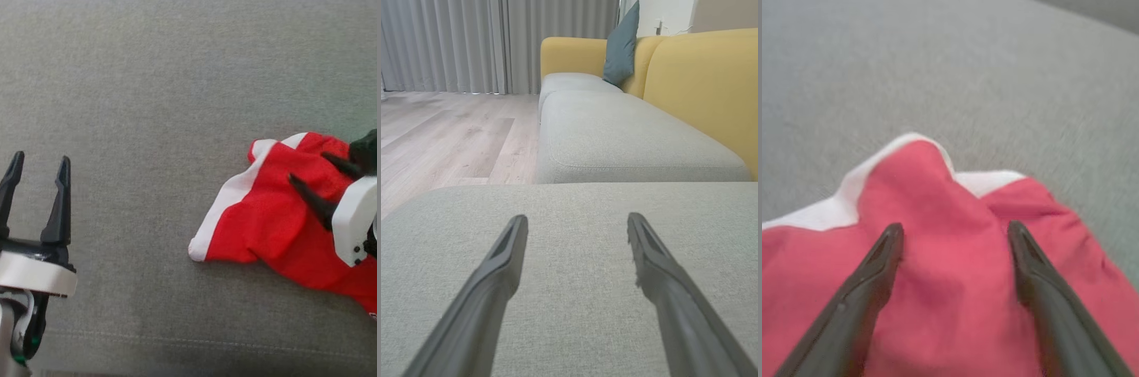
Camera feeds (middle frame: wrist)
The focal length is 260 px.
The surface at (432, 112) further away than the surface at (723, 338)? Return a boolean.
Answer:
true
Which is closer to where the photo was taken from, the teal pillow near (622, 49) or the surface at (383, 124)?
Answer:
the teal pillow near (622, 49)
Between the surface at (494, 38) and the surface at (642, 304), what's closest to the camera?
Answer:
the surface at (642, 304)
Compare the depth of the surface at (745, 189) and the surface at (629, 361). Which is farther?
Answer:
the surface at (745, 189)
